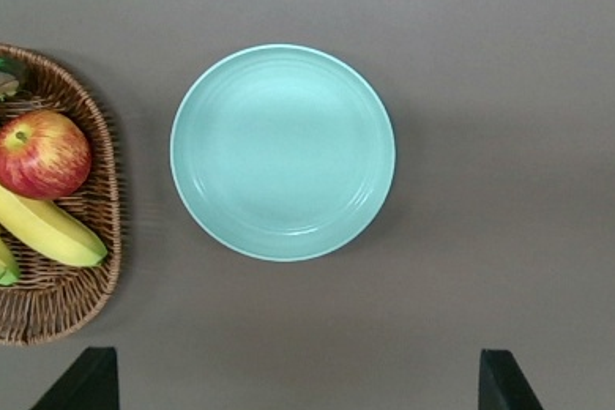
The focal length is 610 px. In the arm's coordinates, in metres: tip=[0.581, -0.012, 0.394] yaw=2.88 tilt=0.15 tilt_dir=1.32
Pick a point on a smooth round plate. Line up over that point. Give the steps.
Smooth round plate: pixel (283, 136)
Spot straight below the gripper: (326, 97)
Offset right in the image ~ -0.041 m
Offset up in the image ~ -0.036 m
Image right, in the arm's axes = (cos(yaw), sin(yaw)) = (cos(2.88), sin(2.88)) = (-0.966, 0.259)
Image up, in the arm's axes = (-sin(yaw), cos(yaw)) = (-0.259, -0.966)
Move = offset right * image right + offset up * image up = -0.041 * (-0.966, 0.259) + (-0.036) * (-0.259, -0.966) = (0.049, 0.024) m
New position = tip + move = (0.581, -0.012) + (0.049, 0.024) = (0.630, 0.012) m
Distance to move = sqrt(0.049**2 + 0.024**2) = 0.055 m
Lined up already (within 0.02 m)? 0.055 >= 0.02, so no
